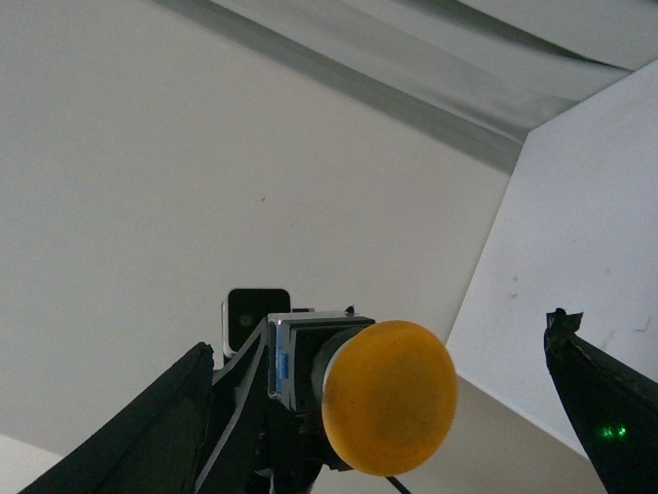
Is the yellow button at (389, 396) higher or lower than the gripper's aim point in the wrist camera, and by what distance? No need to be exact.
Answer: down 1 centimetre
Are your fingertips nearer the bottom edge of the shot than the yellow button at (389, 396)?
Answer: no
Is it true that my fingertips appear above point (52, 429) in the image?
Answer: yes
